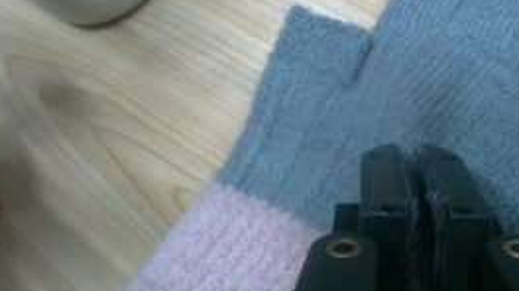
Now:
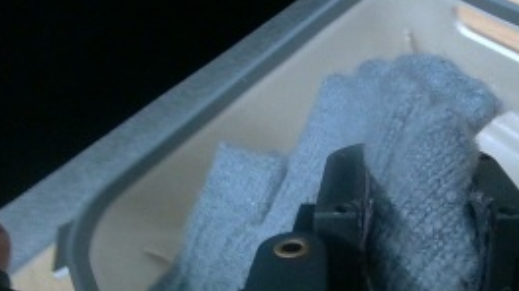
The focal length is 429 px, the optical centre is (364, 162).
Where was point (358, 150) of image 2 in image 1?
moved
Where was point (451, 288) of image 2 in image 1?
moved
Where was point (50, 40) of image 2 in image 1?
out of view
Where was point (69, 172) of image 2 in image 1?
out of view
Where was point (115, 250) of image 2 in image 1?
out of view
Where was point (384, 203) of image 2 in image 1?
moved
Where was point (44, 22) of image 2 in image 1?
out of view
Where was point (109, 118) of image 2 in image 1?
out of view
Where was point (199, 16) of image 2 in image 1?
out of view
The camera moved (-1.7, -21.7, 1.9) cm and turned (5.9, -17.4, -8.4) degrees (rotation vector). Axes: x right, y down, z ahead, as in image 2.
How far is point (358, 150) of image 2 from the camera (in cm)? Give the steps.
Match in image 1: it moved, so can't triangulate
Depth ≈ 10.4 cm
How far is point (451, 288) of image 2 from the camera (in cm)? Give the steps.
Match in image 1: it moved, so can't triangulate
Depth ≈ 7.8 cm
